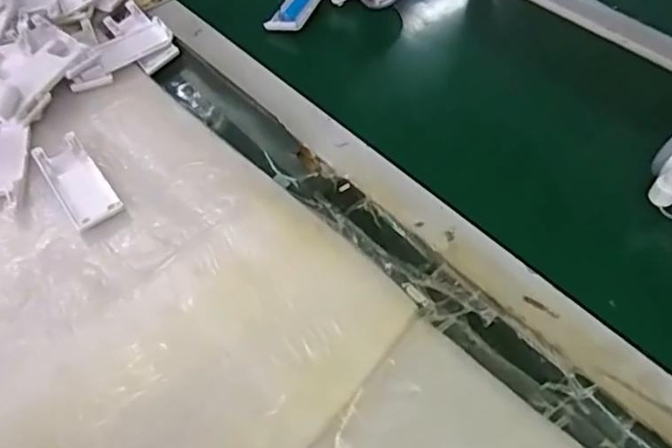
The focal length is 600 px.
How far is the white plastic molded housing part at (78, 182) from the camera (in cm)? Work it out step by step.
Opposite edges: (37, 147), (91, 229)
Physical size ≈ 8.1 cm
Size in the image = √((91 − 37)² + (229 − 147)²) = 98 px
Depth = focal length × physical size ÷ size in the image = 600 × 8.1 ÷ 98 = 49.6 cm
